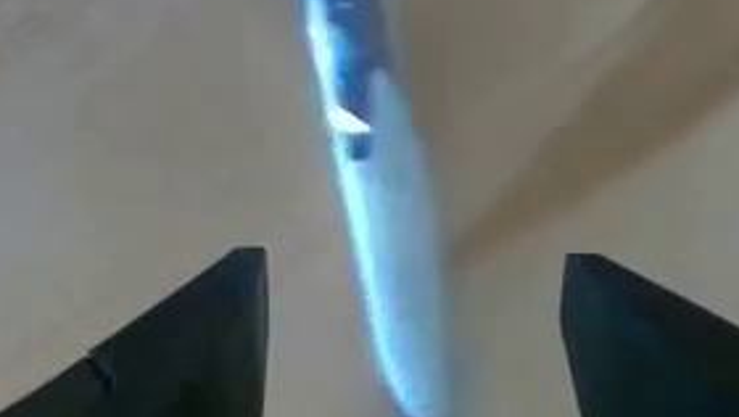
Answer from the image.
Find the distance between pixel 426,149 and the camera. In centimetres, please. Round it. 14
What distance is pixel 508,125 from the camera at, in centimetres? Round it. 15
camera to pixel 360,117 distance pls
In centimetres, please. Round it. 14
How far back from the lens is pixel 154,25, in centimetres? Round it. 13
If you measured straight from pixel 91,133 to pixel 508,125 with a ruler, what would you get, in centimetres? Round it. 7
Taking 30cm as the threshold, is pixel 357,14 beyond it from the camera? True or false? false
